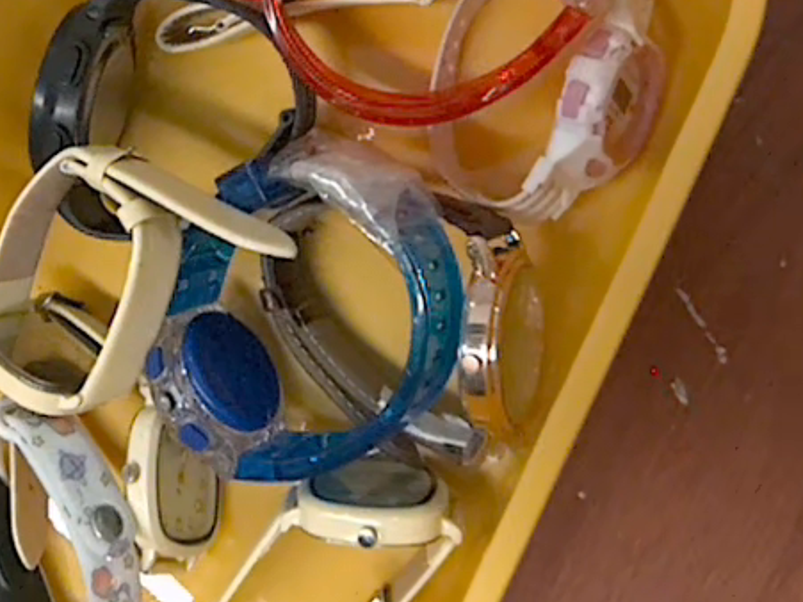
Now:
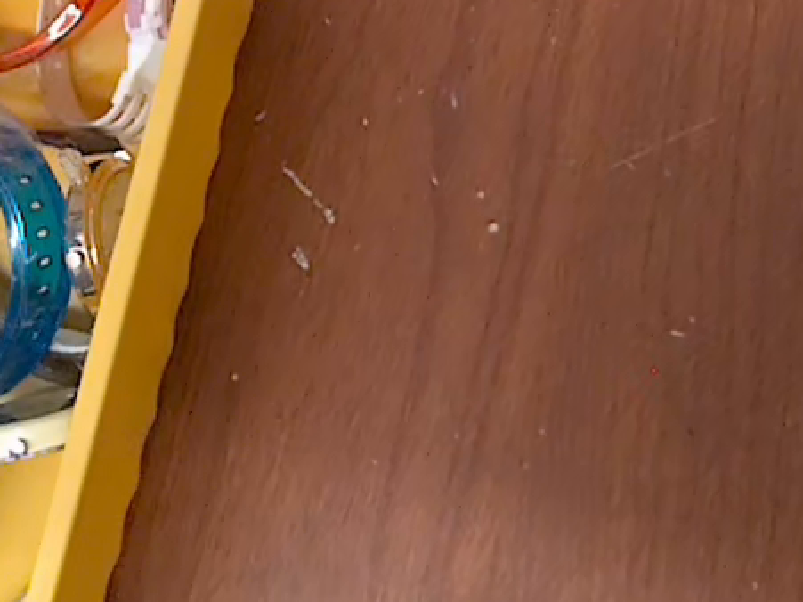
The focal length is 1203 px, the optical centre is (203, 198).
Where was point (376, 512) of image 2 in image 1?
out of view
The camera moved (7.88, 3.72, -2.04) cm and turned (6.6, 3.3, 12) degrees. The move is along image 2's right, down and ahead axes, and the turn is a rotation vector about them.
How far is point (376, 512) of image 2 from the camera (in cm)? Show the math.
Match in image 1: out of view, so can't triangulate
Depth ≈ 27.8 cm
